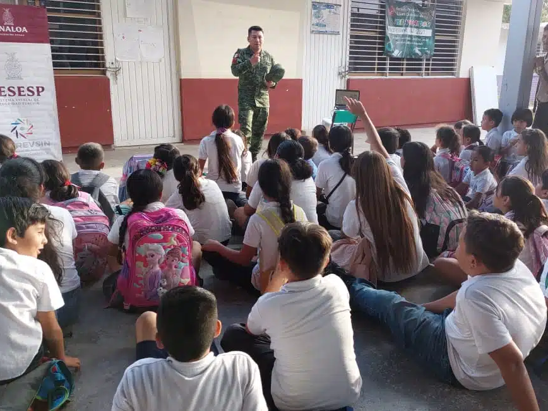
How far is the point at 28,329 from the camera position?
5.55 feet

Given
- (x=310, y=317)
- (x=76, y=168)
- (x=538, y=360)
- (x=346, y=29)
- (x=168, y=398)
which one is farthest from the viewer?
(x=346, y=29)

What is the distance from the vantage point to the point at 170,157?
341 centimetres

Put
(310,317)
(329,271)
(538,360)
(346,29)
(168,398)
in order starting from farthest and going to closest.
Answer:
(346,29), (329,271), (538,360), (310,317), (168,398)

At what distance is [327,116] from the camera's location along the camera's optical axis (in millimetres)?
8769

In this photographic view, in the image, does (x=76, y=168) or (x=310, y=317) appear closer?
(x=310, y=317)

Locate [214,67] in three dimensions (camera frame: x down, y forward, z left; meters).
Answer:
(-2.04, 7.39, 0.88)

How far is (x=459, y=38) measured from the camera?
32.5ft

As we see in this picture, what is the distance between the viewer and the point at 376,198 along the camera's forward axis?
2.54 metres

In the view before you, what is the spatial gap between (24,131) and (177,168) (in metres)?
3.50

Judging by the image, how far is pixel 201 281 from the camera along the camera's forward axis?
2765 mm

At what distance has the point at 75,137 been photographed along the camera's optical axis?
6726 millimetres

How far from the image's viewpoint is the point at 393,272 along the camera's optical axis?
273cm

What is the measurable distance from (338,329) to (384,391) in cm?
62

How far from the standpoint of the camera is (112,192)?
11.3ft

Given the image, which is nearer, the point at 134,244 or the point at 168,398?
the point at 168,398

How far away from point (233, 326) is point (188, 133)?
5806 mm

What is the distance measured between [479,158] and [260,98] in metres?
2.67

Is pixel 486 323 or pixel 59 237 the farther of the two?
pixel 59 237

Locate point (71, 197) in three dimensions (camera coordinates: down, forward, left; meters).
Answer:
(-0.04, 2.79, 1.10)

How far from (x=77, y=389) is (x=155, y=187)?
0.91m

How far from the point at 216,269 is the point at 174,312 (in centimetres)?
169

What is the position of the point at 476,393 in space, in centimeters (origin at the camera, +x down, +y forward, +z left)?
(76, 195, -82)
